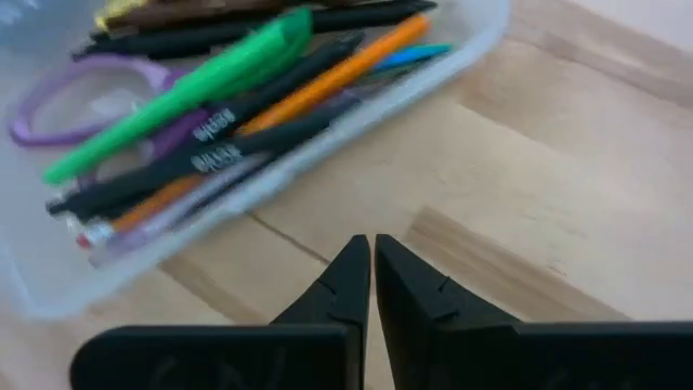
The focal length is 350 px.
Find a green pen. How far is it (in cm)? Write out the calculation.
Pixel: (227, 72)
Endpoints: (55, 183), (311, 23)
Size in the image = sqrt((311 - 55)^2 + (183 - 23)^2) = 302 px
Actual size: about 13.4 cm
Depth = focal length * actual size / size in the image = 350 * 13.4 / 302 = 15.5 cm
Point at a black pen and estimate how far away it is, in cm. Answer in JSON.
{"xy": [181, 42], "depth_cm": 15.8}
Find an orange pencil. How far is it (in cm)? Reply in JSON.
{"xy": [409, 30], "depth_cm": 14.3}
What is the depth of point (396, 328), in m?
0.082
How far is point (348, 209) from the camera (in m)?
0.153
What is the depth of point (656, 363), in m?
0.036
